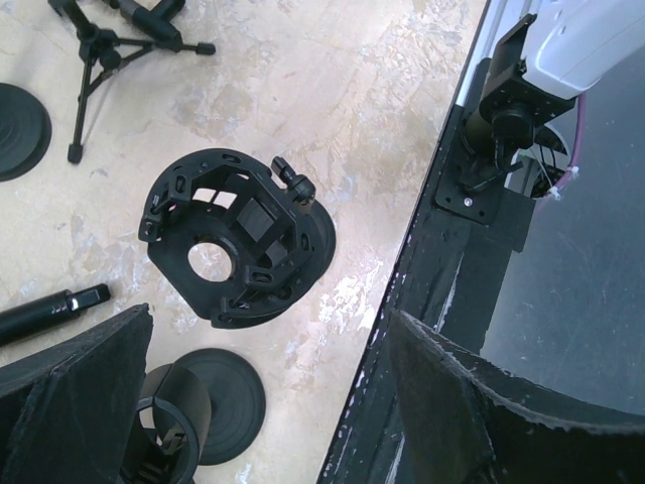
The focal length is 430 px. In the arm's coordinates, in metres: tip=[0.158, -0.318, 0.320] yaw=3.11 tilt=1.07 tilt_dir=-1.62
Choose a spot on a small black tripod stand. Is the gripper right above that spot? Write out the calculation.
Small black tripod stand: pixel (100, 40)
Where the gripper would land: (270, 337)
Gap right in the picture: about -0.172 m
Gap up in the picture: about 0.280 m
Picture right, in the arm's axes = (cos(yaw), sin(yaw)) = (cos(3.11), sin(3.11)) = (-1.000, 0.032)
Picture up, in the arm's axes = (-sin(yaw), cos(yaw)) = (-0.032, -1.000)
Move = gap right * picture right + gap up * picture up = -0.172 * (-1.000, 0.032) + 0.280 * (-0.032, -1.000) = (0.163, -0.286) m
New position = tip + move = (0.158, -0.318) + (0.163, -0.286) = (0.321, -0.604) m
Length of the move = sqrt(0.163^2 + (-0.286)^2) = 0.329 m
Lined up (within 0.02 m)? 0.329 >= 0.02, so no
